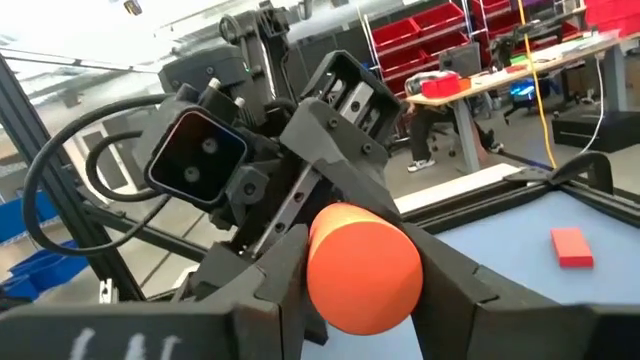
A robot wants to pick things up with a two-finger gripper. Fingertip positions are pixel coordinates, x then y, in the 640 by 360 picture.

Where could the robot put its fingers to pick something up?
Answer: [[544, 251], [598, 249]]

